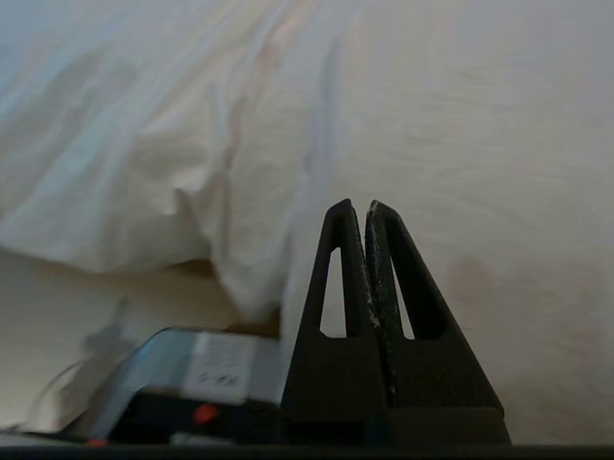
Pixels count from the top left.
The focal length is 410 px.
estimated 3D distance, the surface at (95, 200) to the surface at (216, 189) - 6.5 inches
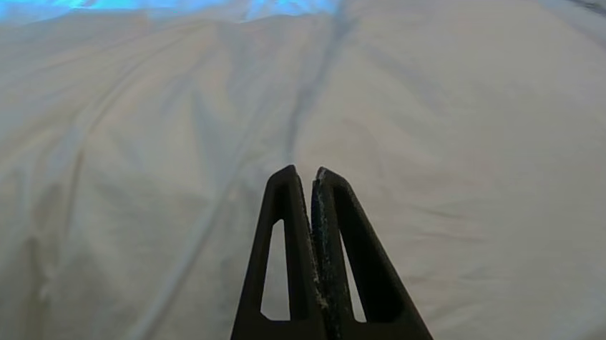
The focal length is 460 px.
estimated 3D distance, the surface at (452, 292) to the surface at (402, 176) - 3.3 inches
